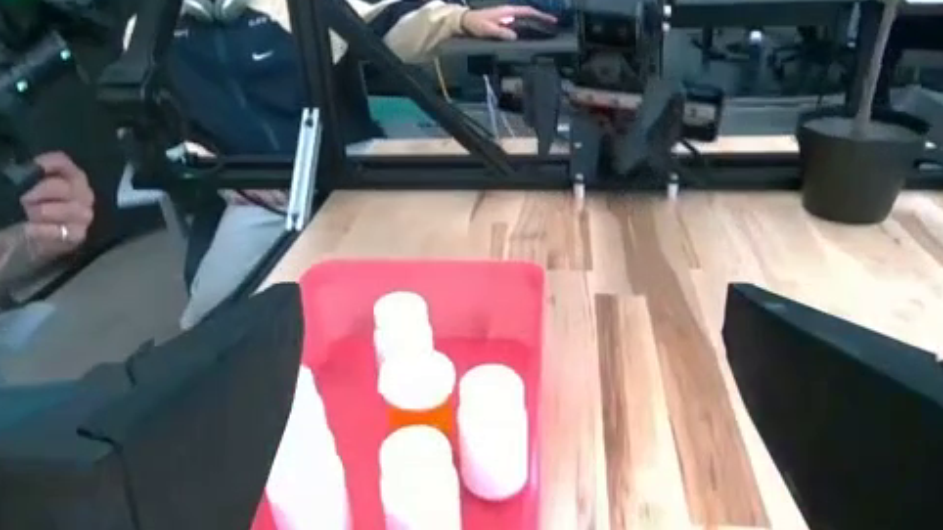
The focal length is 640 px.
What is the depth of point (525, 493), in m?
0.377
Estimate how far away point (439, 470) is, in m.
0.314
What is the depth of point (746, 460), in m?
0.390
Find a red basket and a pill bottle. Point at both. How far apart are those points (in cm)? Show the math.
Red basket: at (484, 294), depth: about 50.4 cm
Pill bottle: at (493, 423), depth: about 34.8 cm
Offset across the image: about 4.8 cm
Depth offset = 50.4 - 34.8 = 15.6 cm
Total distance = sqrt(offset across the image^2 + depth offset^2) = sqrt(4.8^2 + 15.6^2) = 16.3 cm
